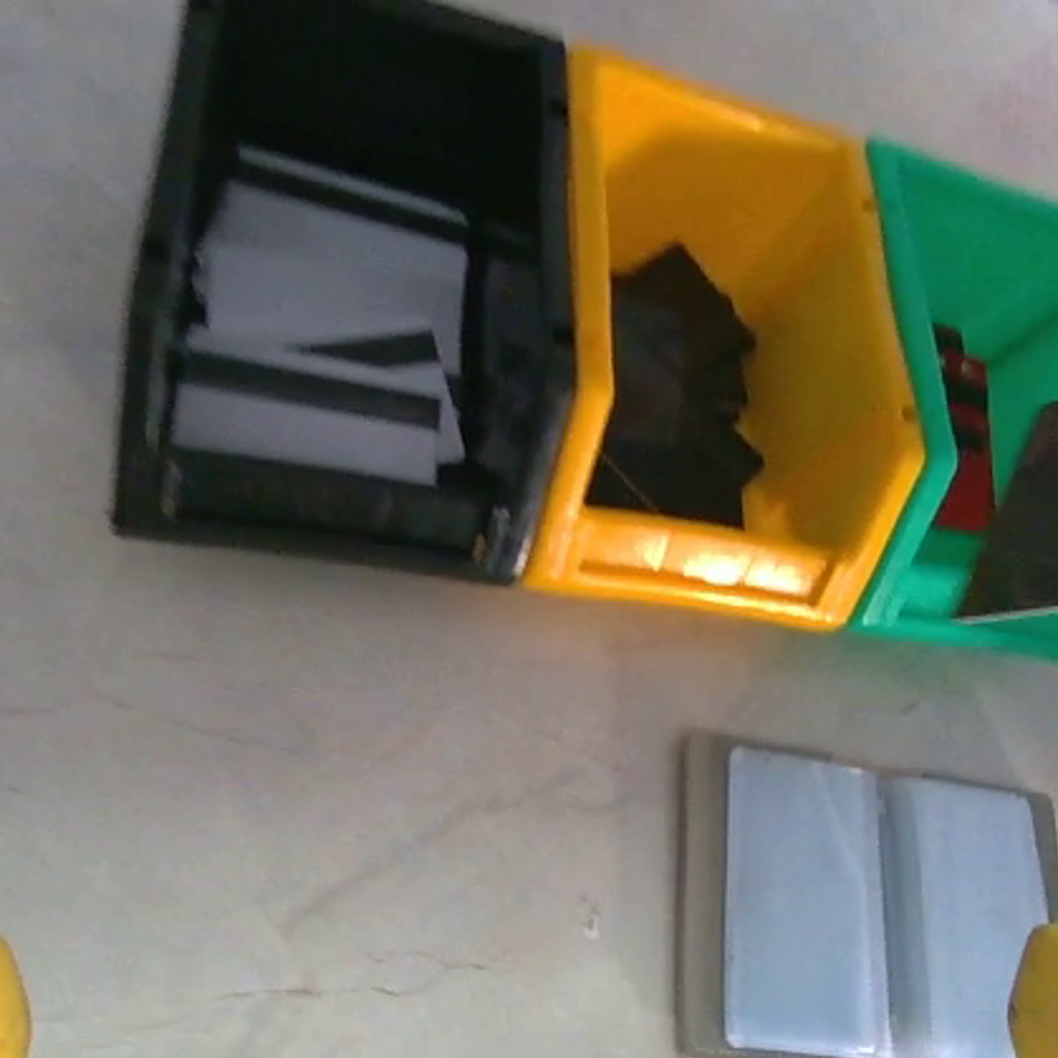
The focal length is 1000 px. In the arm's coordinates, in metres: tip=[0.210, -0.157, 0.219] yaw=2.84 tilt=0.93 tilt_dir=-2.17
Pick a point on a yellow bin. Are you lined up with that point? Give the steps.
Yellow bin: pixel (713, 569)
Spot straight below the gripper: (234, 1026)
Gap right in the picture ≈ 0.131 m
Gap up in the picture ≈ 0.137 m
Picture right, in the arm's axes = (cos(yaw), sin(yaw)) = (cos(2.84), sin(2.84)) = (-0.955, 0.297)
Picture up, in the arm's axes = (-sin(yaw), cos(yaw)) = (-0.297, -0.955)
Move = gap right × picture right + gap up × picture up = 0.131 × (-0.955, 0.297) + 0.137 × (-0.297, -0.955) = (-0.166, -0.092) m
New position = tip + move = (0.210, -0.157) + (-0.166, -0.092) = (0.044, -0.249) m
Length of the move = √((-0.166)² + (-0.092)²) = 0.190 m
Lined up (within 0.02 m)? 0.190 ≥ 0.02, so no
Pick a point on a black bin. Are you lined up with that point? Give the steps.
Black bin: pixel (321, 526)
Spot straight below the gripper: (234, 1026)
Gap right in the picture ≈ 0.006 m
Gap up in the picture ≈ 0.133 m
Picture right, in the arm's axes = (cos(yaw), sin(yaw)) = (cos(2.84), sin(2.84)) = (-0.955, 0.297)
Picture up, in the arm's axes = (-sin(yaw), cos(yaw)) = (-0.297, -0.955)
Move = gap right × picture right + gap up × picture up = 0.006 × (-0.955, 0.297) + 0.133 × (-0.297, -0.955) = (-0.045, -0.125) m
New position = tip + move = (0.210, -0.157) + (-0.045, -0.125) = (0.165, -0.282) m
Length of the move = √((-0.045)² + (-0.125)²) = 0.133 m
Lined up (within 0.02 m)? 0.133 ≥ 0.02, so no
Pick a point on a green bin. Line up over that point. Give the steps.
Green bin: pixel (1054, 279)
Spot straight below the gripper: (234, 1026)
Gap right in the picture ≈ 0.288 m
Gap up in the picture ≈ 0.281 m
Picture right, in the arm's axes = (cos(yaw), sin(yaw)) = (cos(2.84), sin(2.84)) = (-0.955, 0.297)
Picture up, in the arm's axes = (-sin(yaw), cos(yaw)) = (-0.297, -0.955)
Move = gap right × picture right + gap up × picture up = 0.288 × (-0.955, 0.297) + 0.281 × (-0.297, -0.955) = (-0.358, -0.183) m
New position = tip + move = (0.210, -0.157) + (-0.358, -0.183) = (-0.148, -0.340) m
Length of the move = √((-0.358)² + (-0.183)²) = 0.402 m
Already lined up (within 0.02 m)? 0.402 ≥ 0.02, so no
